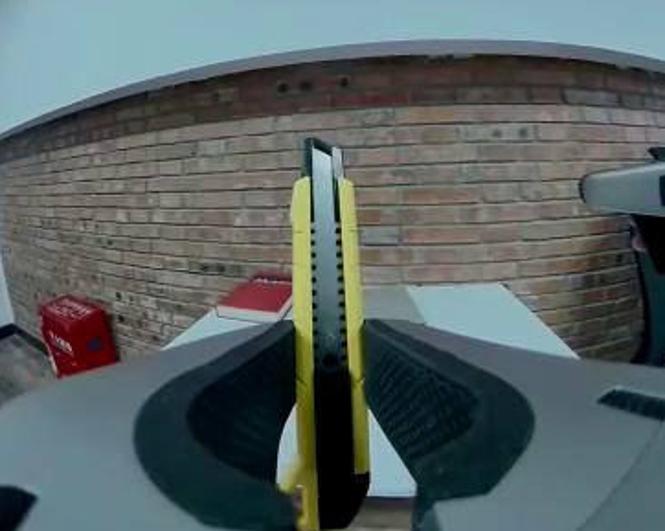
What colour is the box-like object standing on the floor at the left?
Red
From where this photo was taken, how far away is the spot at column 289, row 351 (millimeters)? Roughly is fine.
104
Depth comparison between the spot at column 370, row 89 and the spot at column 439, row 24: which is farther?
spot at column 370, row 89
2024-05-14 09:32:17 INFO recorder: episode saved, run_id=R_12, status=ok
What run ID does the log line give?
R_12
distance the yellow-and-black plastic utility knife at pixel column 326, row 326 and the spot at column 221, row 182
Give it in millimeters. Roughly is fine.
843
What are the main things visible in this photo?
Gripper jaws, a utility knife, a table, red objects, a brick wall
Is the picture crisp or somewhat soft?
Somewhat soft
